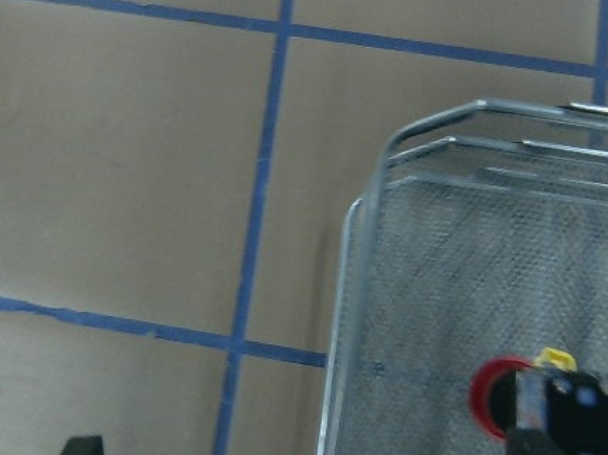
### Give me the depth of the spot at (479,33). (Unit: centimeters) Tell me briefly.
The depth of the spot at (479,33) is 50.2 cm.

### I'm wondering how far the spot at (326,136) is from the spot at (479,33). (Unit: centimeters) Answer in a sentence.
The straight-line distance between the spot at (479,33) and the spot at (326,136) is 14.0 cm.

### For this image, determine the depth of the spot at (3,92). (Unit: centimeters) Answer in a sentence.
From where the picture was taken, the spot at (3,92) is about 48.4 cm away.

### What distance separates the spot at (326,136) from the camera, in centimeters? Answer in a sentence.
The estimated depth of the spot at (326,136) from the camera is 48.8 cm.

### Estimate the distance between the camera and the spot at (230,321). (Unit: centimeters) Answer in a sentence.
In this image, the depth of the spot at (230,321) is roughly 46.9 cm.

